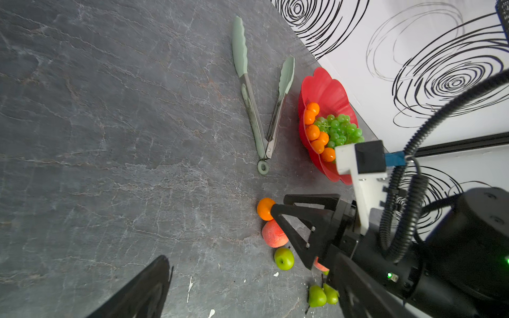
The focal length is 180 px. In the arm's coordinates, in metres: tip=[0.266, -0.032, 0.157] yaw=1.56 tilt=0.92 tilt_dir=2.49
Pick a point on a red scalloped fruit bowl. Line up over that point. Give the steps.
Red scalloped fruit bowl: at (322, 89)
Where the gripper would land: (171, 232)
Offset right in the picture: about 0.319 m
Offset up in the picture: about 0.288 m
Picture right, in the arm's axes = (cos(yaw), sin(yaw)) = (cos(1.56), sin(1.56)) = (0.011, 1.000)
Picture up, in the arm's axes = (-sin(yaw), cos(yaw)) = (-1.000, 0.011)
Move = offset right * picture right + offset up * picture up = 0.319 * (0.011, 1.000) + 0.288 * (-1.000, 0.011) = (-0.284, 0.322) m
Target = tip + move = (0.266, -0.032) + (-0.284, 0.322) = (-0.018, 0.290) m
Length of the move = sqrt((-0.284)^2 + 0.322^2) = 0.429 m
Lined up before moving (within 0.02 m)? 0.429 >= 0.02, so no
